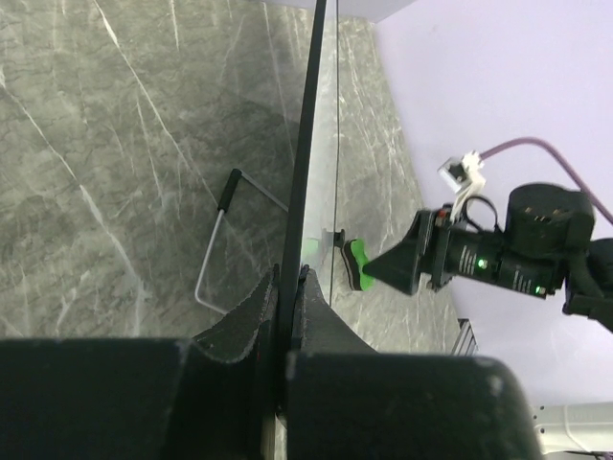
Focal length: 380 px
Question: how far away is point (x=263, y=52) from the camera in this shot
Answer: Around 47.4 cm.

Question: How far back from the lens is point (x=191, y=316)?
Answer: Around 34.1 cm.

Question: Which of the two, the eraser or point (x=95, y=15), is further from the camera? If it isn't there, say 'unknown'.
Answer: The eraser.

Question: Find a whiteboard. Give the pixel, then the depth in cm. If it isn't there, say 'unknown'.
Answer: (x=306, y=143), 14.7 cm

